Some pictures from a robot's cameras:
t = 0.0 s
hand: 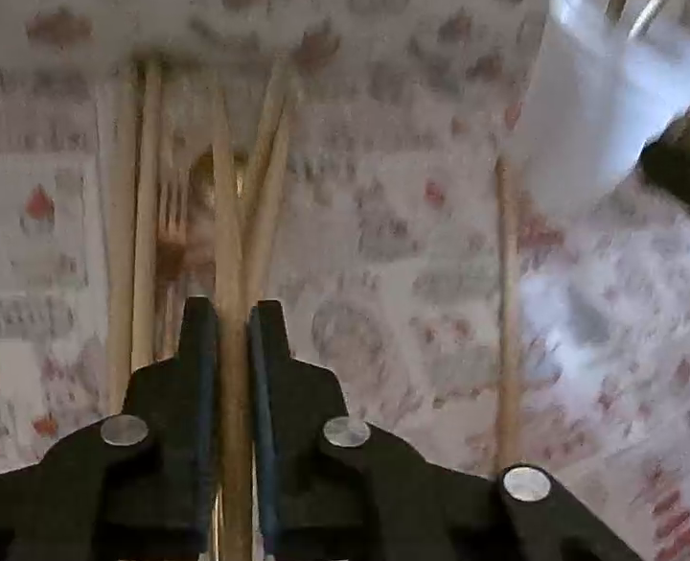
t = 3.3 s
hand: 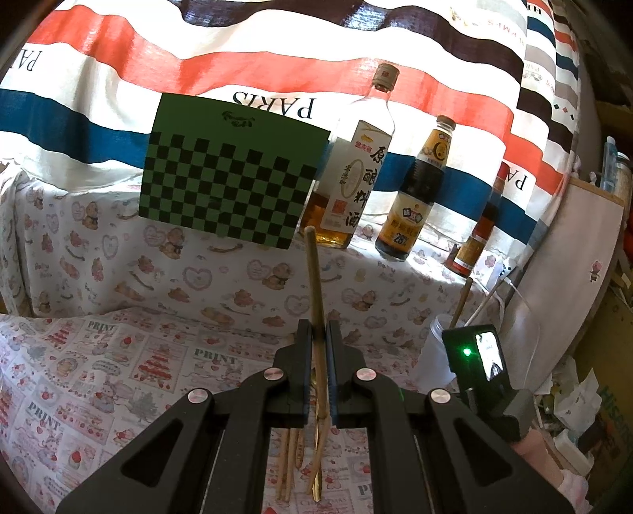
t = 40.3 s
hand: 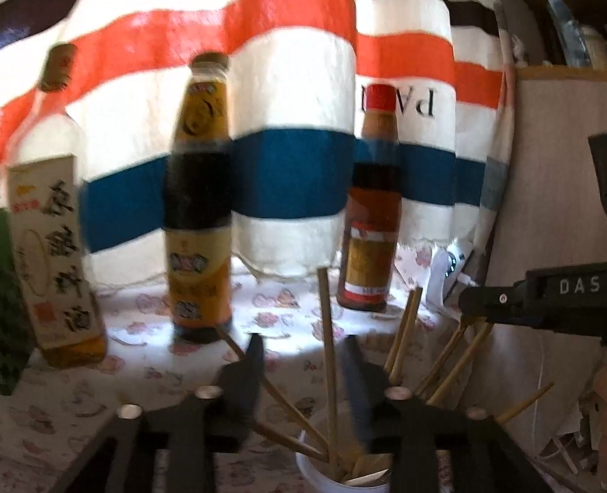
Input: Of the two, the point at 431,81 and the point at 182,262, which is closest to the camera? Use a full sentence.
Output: Of the point at 431,81 and the point at 182,262, nearest the camera position is the point at 182,262.
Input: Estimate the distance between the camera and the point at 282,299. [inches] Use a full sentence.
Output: The point at 282,299 appears at a camera distance of 12.2 inches.
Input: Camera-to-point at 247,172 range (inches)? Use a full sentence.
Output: The camera is separated from the point at 247,172 by 7.5 inches.
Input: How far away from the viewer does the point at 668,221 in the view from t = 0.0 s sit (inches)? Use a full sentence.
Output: Seen from the camera, the point at 668,221 in the view from t = 0.0 s lies at a depth of 13.6 inches.
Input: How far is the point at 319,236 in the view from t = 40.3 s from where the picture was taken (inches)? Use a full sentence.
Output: From where the picture was taken, the point at 319,236 in the view from t = 40.3 s is about 7.9 inches away.
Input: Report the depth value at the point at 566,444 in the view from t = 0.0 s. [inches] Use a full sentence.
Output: Seen from the camera, the point at 566,444 in the view from t = 0.0 s lies at a depth of 8.7 inches.
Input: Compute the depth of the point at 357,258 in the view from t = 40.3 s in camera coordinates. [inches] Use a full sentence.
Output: The point at 357,258 in the view from t = 40.3 s is at a depth of 11.2 inches.
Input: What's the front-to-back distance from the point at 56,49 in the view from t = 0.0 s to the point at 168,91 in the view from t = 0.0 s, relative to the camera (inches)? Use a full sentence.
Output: The front-to-back separation from the point at 56,49 in the view from t = 0.0 s back to the point at 168,91 in the view from t = 0.0 s is 1.4 inches.
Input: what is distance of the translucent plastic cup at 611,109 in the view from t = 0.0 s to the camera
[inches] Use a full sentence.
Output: The translucent plastic cup at 611,109 in the view from t = 0.0 s has a depth from the camera of 10.0 inches.
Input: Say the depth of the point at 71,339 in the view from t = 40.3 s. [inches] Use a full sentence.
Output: Seen from the camera, the point at 71,339 in the view from t = 40.3 s lies at a depth of 5.7 inches.
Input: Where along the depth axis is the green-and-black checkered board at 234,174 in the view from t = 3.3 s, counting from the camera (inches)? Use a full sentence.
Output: Judging by eye, the green-and-black checkered board at 234,174 in the view from t = 3.3 s is 8.3 inches from the camera.
